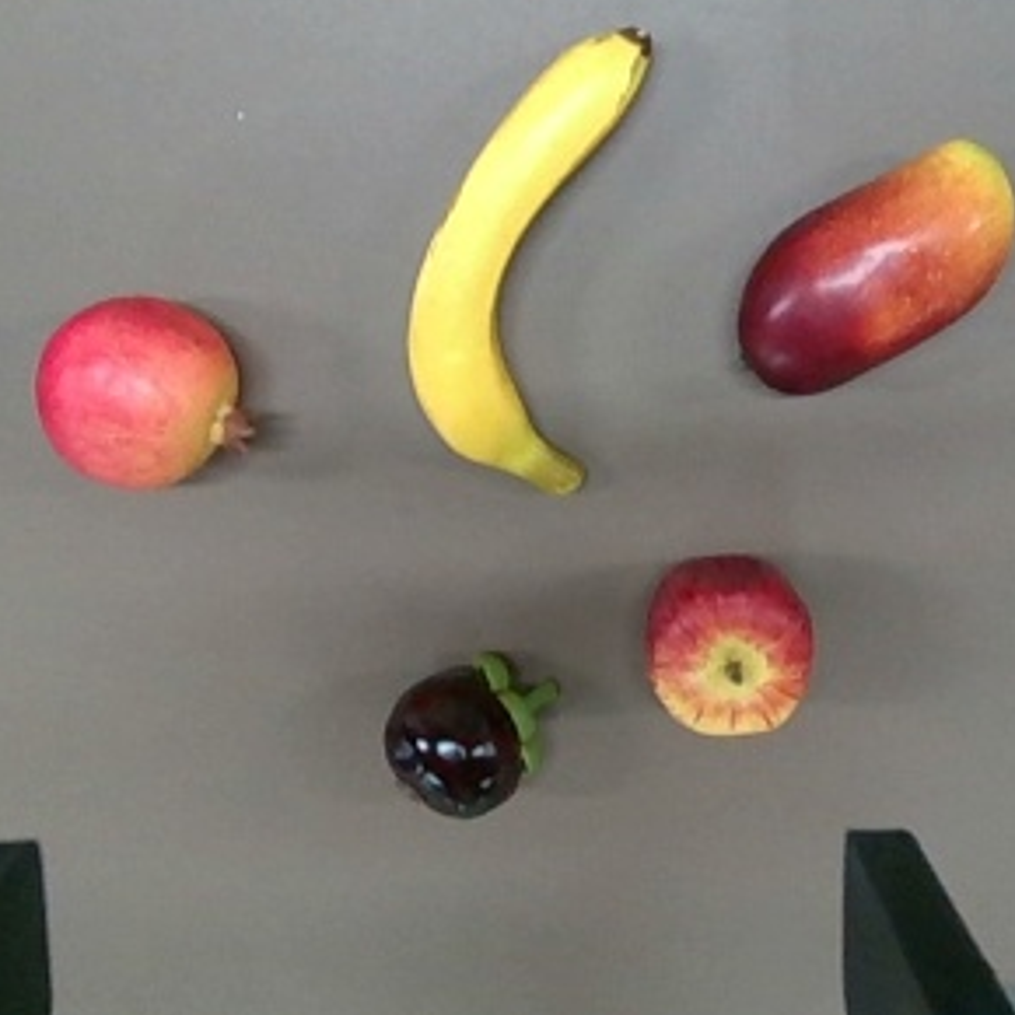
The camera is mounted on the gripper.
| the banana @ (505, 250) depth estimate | 20.9 in |
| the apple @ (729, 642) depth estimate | 20.6 in |
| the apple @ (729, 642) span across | 2.6 in |
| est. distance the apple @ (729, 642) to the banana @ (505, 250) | 6.9 in |
